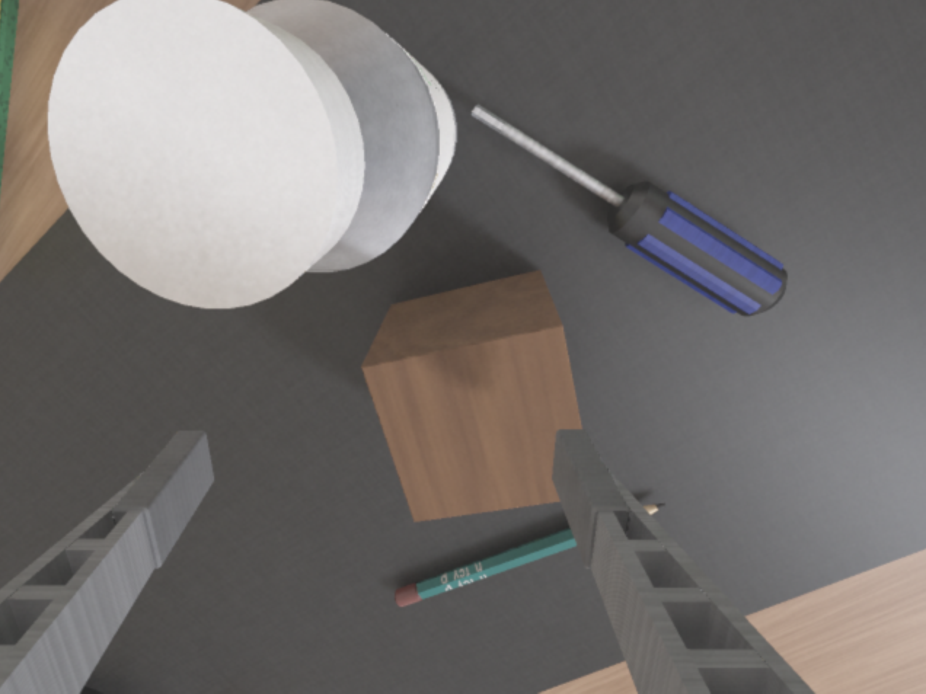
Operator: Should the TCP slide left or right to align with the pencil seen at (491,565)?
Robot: That's right.
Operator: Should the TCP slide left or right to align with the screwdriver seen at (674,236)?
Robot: That's right.
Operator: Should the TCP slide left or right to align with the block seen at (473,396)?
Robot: That's right.
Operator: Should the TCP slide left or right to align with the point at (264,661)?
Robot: That's left.
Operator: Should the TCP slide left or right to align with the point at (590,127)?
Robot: That's right.
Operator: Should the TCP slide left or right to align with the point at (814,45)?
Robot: That's right.
